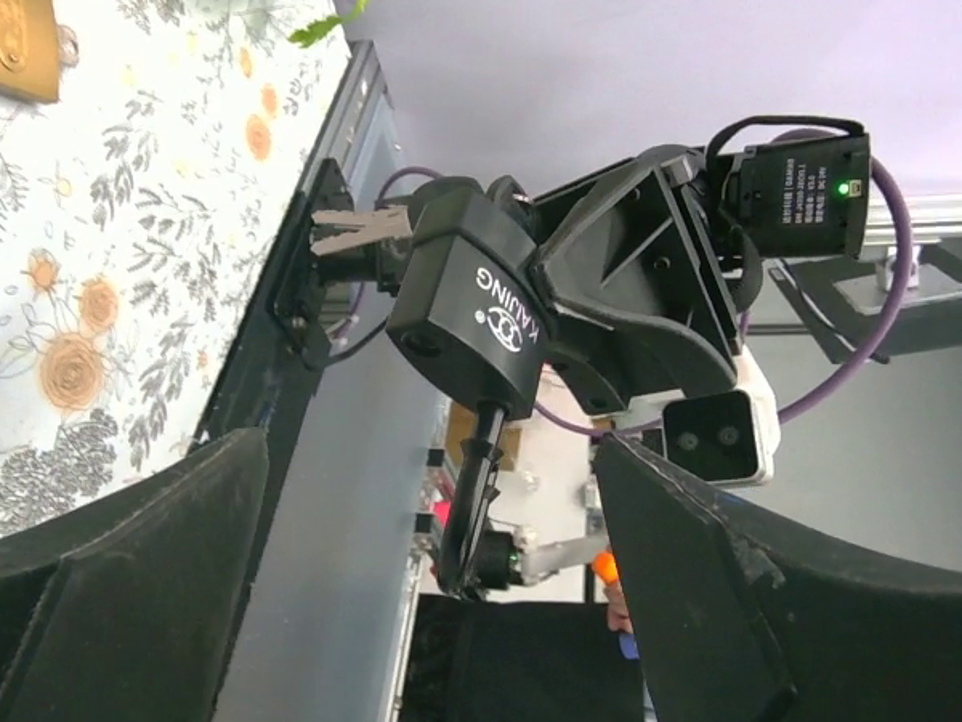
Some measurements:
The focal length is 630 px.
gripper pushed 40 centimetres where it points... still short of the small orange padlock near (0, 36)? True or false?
False.

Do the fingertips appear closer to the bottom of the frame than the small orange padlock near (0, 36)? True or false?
True.

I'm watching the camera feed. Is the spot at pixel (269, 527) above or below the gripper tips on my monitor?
Below.

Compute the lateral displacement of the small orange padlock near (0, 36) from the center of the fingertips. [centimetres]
Left: 19.3 centimetres.

